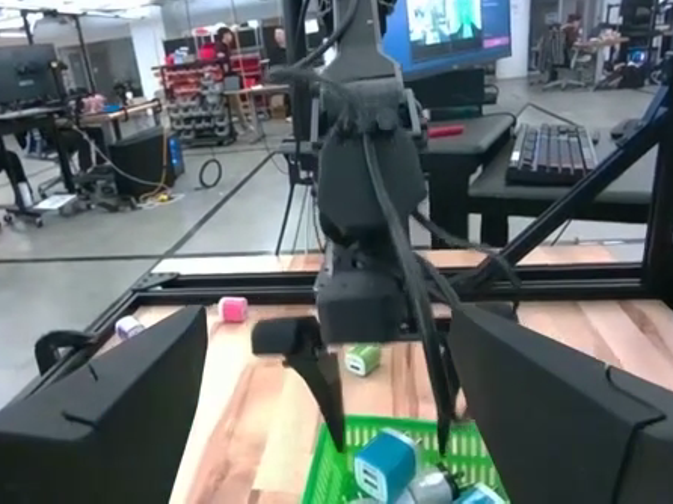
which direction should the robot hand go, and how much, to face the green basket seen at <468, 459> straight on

To center the green basket on the tool axis, the gripper moves 5.2 in right and 9.5 in down.

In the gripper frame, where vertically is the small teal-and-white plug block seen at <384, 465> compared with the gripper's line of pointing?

Measured in the wrist cam image, the small teal-and-white plug block seen at <384, 465>'s vertical distance from the end effector's aim line is 8.3 in down.

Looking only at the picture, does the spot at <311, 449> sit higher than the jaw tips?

No.

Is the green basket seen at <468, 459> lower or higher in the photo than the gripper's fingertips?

In the photo, the green basket seen at <468, 459> appears lower than the gripper's fingertips.

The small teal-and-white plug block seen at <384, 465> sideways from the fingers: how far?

I need to move sideways to line up with the small teal-and-white plug block seen at <384, 465>, and the move is 2.2 in right.

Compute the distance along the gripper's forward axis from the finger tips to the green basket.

In the gripper's forward direction, the gap from the tips to the green basket measures 8.0 in.

